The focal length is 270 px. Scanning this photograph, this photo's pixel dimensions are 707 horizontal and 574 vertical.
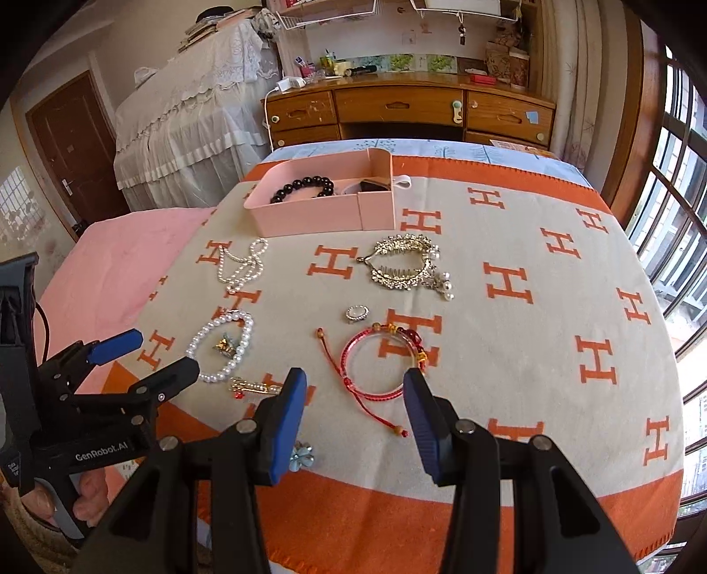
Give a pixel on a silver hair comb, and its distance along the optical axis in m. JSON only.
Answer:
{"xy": [406, 265], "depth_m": 0.253}

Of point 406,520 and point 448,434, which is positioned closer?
point 448,434

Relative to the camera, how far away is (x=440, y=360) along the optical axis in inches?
7.55

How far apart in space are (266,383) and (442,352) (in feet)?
0.457

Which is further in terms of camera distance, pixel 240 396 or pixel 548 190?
pixel 548 190

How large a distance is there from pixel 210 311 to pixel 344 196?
0.184 metres

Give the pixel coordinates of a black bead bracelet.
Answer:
(303, 183)

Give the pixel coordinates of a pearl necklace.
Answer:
(243, 265)

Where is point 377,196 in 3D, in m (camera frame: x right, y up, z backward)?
(0.022, 0.108, -0.255)

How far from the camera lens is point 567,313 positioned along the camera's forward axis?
192 mm

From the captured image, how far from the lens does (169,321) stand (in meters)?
0.261

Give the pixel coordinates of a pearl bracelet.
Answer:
(247, 333)

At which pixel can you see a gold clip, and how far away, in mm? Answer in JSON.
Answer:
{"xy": [252, 388], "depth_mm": 199}

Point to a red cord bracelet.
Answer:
[380, 357]

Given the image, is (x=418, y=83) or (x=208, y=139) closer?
(x=418, y=83)

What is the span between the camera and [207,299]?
269 mm

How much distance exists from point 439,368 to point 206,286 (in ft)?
0.863

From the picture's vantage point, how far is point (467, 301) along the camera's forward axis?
0.717 feet

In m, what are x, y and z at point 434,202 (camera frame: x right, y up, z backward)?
(0.099, 0.126, -0.309)

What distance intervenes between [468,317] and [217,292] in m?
0.256

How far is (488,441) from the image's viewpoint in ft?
0.228

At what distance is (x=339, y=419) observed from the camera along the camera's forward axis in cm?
17.8

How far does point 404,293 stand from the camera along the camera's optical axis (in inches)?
9.20
